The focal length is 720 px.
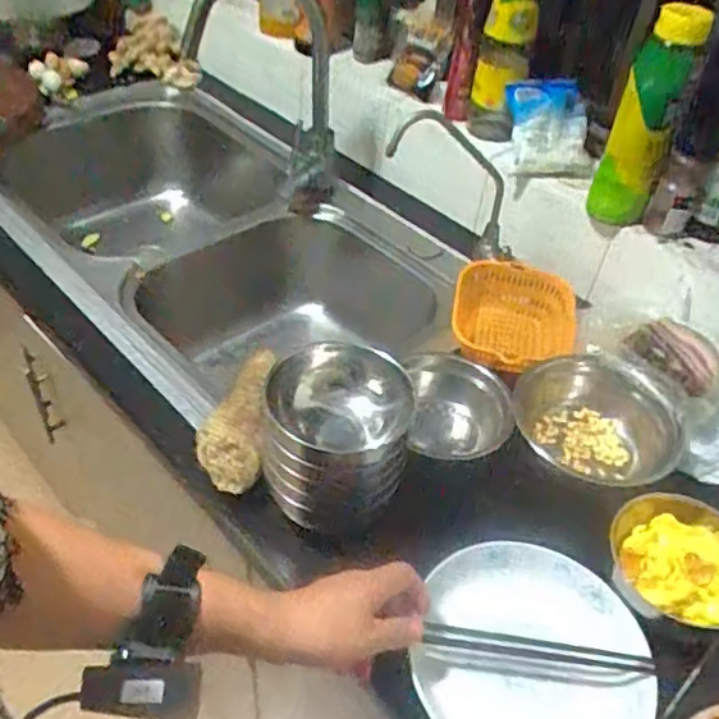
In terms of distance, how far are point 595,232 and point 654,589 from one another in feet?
1.62

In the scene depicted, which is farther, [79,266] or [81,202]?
[81,202]

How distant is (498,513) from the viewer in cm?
67.0

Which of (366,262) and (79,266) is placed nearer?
(79,266)

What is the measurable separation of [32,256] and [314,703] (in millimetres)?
817

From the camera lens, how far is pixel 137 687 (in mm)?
431

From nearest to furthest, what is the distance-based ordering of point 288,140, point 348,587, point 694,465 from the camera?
1. point 348,587
2. point 694,465
3. point 288,140

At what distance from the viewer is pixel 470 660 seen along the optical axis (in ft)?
1.93

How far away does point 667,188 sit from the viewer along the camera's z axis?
806 millimetres

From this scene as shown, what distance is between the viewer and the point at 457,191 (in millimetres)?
1013

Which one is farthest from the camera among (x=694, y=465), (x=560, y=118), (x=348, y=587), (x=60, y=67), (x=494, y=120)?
(x=60, y=67)

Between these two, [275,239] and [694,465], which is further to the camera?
[275,239]

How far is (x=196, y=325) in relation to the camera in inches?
56.39

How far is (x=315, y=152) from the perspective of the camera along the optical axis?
1.06m

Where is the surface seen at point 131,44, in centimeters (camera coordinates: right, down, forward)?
(-43.7, -60.3, 137.2)

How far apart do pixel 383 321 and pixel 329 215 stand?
0.18m

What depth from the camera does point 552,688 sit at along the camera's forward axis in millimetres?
580

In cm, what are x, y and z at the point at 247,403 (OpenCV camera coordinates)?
(-10.8, 4.3, 69.4)

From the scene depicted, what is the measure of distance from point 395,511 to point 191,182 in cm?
89.3

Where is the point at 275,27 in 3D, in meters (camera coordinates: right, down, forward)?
(-0.133, -0.527, 1.139)

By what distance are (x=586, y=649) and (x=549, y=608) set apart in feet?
0.15

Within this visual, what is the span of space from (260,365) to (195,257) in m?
0.70

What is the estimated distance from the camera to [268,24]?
3.814ft
